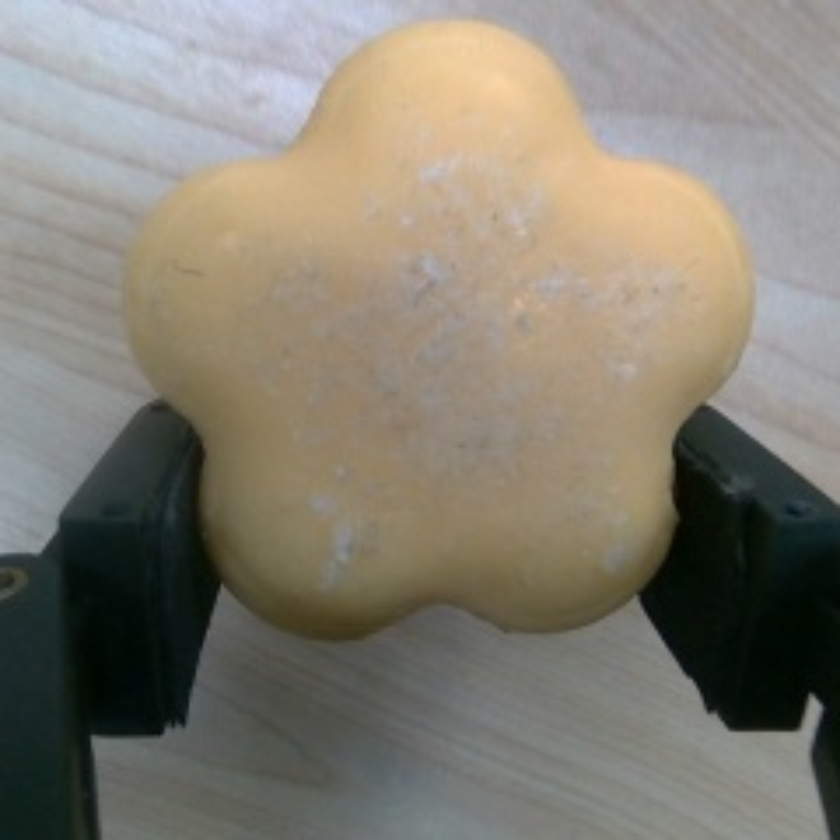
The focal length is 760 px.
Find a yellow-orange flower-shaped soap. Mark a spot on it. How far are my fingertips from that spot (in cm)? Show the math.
Where the fingertips would meet: at (436, 463), depth ≈ 11.2 cm
Yellow-orange flower-shaped soap: at (442, 330), depth ≈ 6.6 cm
Ahead = object depth - fingertip depth = 6.6 - 11.2 = -4.6 cm
Right of the fingertips ≈ -0.3 cm
Down from the fingertips ≈ -1.4 cm
Distance = √(ahead² + right² + down²) = √((-4.6)² + (-0.3)² + (-1.4)²) = 4.8 cm
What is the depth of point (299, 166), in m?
0.067
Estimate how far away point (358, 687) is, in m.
0.135
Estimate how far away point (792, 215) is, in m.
0.126
